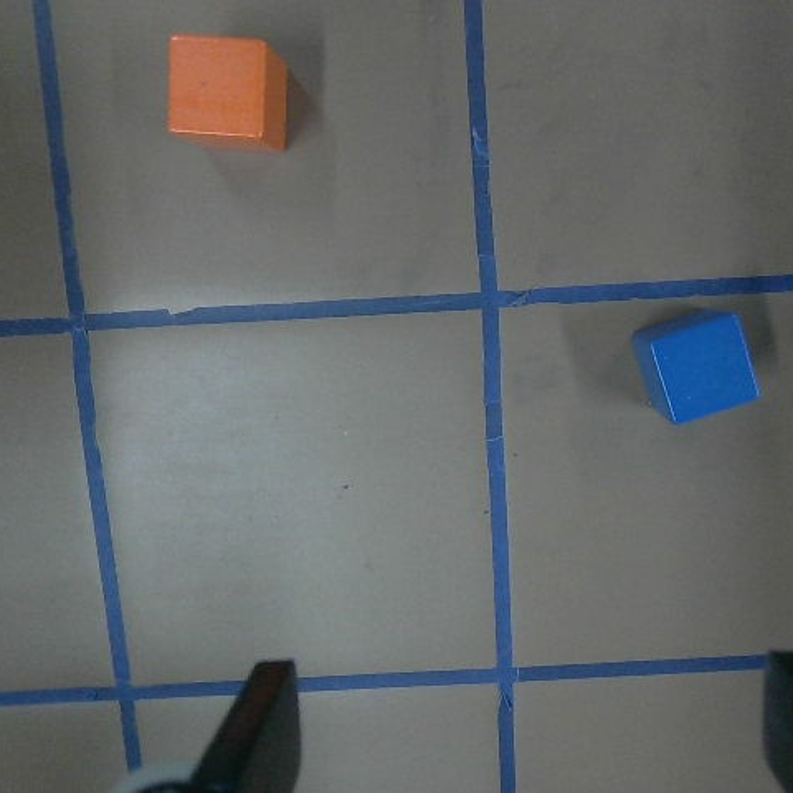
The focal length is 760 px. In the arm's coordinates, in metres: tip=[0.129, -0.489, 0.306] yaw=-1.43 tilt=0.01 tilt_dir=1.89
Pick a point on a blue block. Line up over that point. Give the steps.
Blue block: at (694, 362)
Going straight down, the gripper lands at: (496, 443)
Offset right in the picture: about 0.106 m
Offset up in the picture: about 0.051 m
Picture right, in the arm's axes = (cos(yaw), sin(yaw)) = (cos(-1.43), sin(-1.43)) = (0.140, -0.990)
Picture up, in the arm's axes = (-sin(yaw), cos(yaw)) = (0.990, 0.140)
Move = offset right * picture right + offset up * picture up = 0.106 * (0.140, -0.990) + 0.051 * (0.990, 0.140) = (0.065, -0.098) m
Target = tip + move = (0.129, -0.489) + (0.065, -0.098) = (0.194, -0.587) m
Length of the move = sqrt(0.065^2 + (-0.098)^2) = 0.118 m
Lined up before the move (within 0.02 m)? 0.118 >= 0.02, so no
